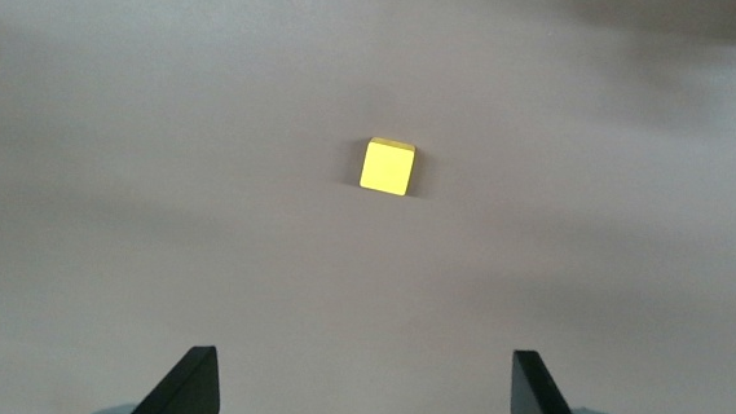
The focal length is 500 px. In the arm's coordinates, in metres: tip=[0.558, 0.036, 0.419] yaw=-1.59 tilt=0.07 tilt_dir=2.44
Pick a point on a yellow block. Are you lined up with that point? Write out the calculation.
Yellow block: at (389, 159)
Where the gripper would land: (404, 177)
Offset right in the image ~ -0.015 m
Offset up in the image ~ 0.019 m
Image right, in the arm's axes = (cos(yaw), sin(yaw)) = (cos(-1.59), sin(-1.59)) = (-0.019, -1.000)
Image up, in the arm's axes = (-sin(yaw), cos(yaw)) = (1.000, -0.019)
Move = offset right * image right + offset up * image up = -0.015 * (-0.019, -1.000) + 0.019 * (1.000, -0.019) = (0.019, 0.015) m
New position = tip + move = (0.558, 0.036) + (0.019, 0.015) = (0.577, 0.051) m
Length of the move = sqrt(0.019**2 + 0.015**2) = 0.024 m
Lined up (within 0.02 m)? 0.024 >= 0.02, so no
